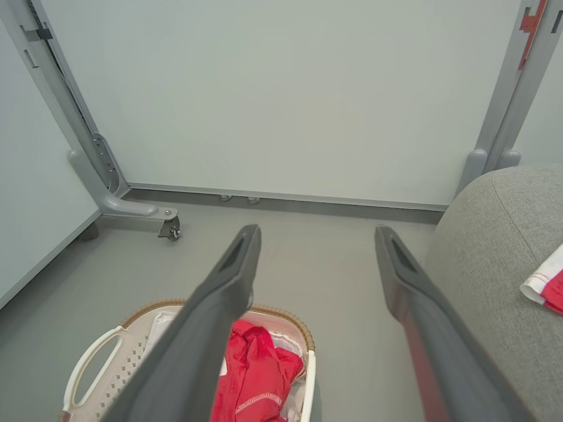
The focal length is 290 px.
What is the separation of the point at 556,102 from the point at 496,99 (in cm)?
11.2

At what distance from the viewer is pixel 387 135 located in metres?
0.621

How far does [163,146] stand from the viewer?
2.593ft

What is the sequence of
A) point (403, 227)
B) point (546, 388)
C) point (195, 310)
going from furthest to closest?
point (403, 227) → point (546, 388) → point (195, 310)

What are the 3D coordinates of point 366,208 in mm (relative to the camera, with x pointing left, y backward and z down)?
(-248, -827, -7)

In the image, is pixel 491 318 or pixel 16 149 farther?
pixel 16 149

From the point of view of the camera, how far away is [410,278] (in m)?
0.080

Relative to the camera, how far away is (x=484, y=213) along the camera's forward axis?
1.071ft

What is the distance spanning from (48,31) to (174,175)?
1.365 feet

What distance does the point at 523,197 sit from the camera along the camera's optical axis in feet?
0.985

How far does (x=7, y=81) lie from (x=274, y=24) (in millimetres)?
520

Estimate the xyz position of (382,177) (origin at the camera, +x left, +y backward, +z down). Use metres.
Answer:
(-0.246, -0.687, -0.081)

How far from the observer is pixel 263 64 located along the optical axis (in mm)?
597

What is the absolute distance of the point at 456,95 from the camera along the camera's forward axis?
53.7 centimetres

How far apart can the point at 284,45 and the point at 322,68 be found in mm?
85

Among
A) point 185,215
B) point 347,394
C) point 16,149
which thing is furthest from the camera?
point 185,215

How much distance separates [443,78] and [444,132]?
11.3 centimetres

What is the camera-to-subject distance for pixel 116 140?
815 millimetres

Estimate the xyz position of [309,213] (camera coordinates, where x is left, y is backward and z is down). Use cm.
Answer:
(-8.2, -83.6, 0.6)

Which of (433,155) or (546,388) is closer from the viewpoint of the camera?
(546,388)

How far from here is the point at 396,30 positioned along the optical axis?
50.1cm

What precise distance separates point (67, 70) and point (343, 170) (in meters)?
0.706

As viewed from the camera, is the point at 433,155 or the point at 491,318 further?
the point at 433,155
